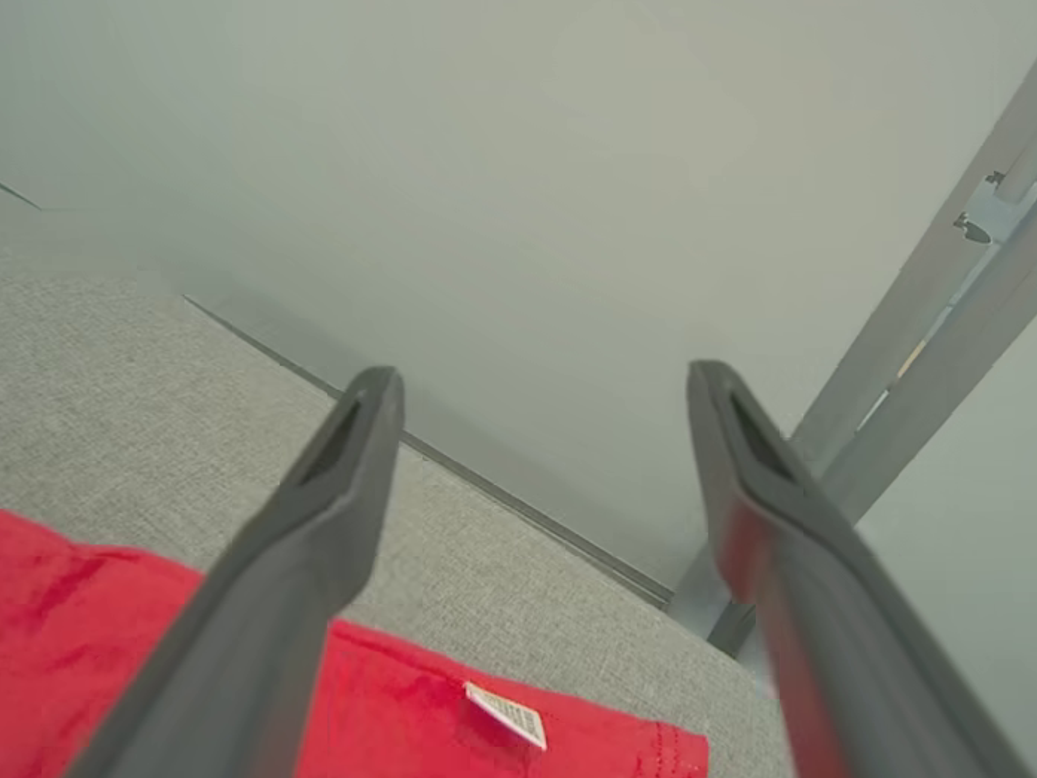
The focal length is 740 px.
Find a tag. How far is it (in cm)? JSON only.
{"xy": [514, 714], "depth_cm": 25.1}
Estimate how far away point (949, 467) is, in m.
0.47
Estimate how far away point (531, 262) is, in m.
0.54
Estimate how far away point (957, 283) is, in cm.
42.0
